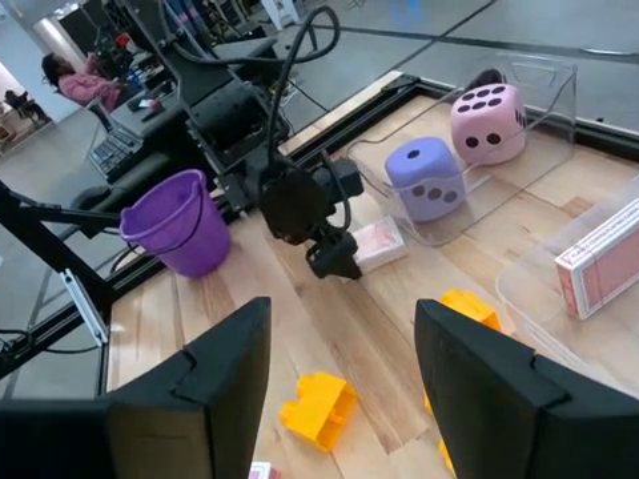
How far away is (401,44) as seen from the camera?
3.51m

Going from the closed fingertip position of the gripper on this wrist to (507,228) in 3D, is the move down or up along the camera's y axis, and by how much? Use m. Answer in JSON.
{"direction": "up", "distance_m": 0.032}

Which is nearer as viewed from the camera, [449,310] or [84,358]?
[449,310]

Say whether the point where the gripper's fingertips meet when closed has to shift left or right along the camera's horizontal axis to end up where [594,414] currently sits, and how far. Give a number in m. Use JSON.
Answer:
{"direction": "right", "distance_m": 0.028}

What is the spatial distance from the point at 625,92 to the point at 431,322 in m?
2.36

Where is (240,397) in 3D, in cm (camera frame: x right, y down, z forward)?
(-1.4, 2.8, 7.5)

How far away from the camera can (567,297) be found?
0.38 meters

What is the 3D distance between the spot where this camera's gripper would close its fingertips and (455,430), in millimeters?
37

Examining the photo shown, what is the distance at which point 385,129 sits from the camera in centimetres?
81.0

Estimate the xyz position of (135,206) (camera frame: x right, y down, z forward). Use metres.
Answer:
(-0.319, -0.056, 0.736)

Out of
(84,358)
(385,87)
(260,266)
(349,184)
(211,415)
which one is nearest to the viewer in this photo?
(211,415)

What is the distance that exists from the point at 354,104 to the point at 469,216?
48.3cm

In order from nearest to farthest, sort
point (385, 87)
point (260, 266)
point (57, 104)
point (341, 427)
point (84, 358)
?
1. point (341, 427)
2. point (260, 266)
3. point (84, 358)
4. point (385, 87)
5. point (57, 104)

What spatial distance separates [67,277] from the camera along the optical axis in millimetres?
749

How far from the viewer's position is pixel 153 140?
3.662 ft

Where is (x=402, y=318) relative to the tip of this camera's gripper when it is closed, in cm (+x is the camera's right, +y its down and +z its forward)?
(8.5, 6.9, 37.3)

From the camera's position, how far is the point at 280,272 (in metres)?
0.65

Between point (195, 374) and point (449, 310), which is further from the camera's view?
point (449, 310)

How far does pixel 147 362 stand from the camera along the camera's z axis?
0.63 metres

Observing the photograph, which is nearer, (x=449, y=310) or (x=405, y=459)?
(x=449, y=310)

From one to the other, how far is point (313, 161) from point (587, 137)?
1.485ft

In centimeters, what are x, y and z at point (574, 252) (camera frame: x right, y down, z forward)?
(20.9, 1.0, 36.3)

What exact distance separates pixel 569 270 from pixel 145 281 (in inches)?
27.91

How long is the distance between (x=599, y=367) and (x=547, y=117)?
0.34m

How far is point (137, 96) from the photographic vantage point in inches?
54.65

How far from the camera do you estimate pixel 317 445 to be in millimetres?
396

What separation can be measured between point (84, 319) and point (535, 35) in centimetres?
294.1
